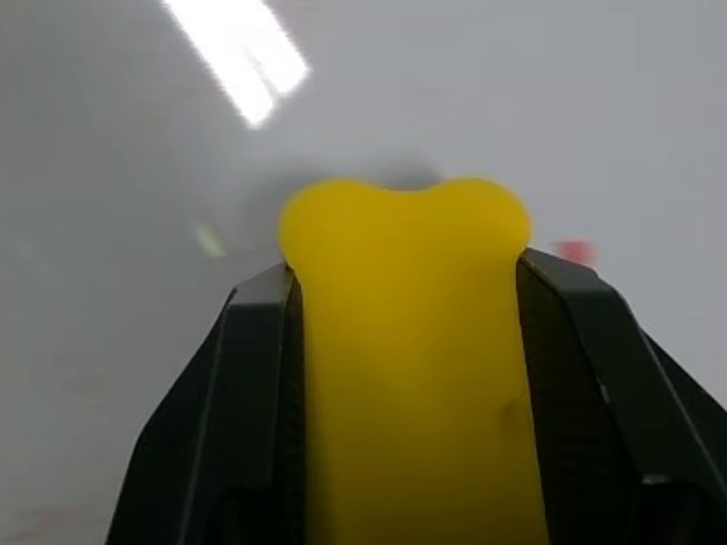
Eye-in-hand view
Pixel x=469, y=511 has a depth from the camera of 8.3 cm.
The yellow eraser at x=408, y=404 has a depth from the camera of 8.7 cm.
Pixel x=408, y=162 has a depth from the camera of 11.6 cm.
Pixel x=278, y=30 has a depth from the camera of 11.2 cm.
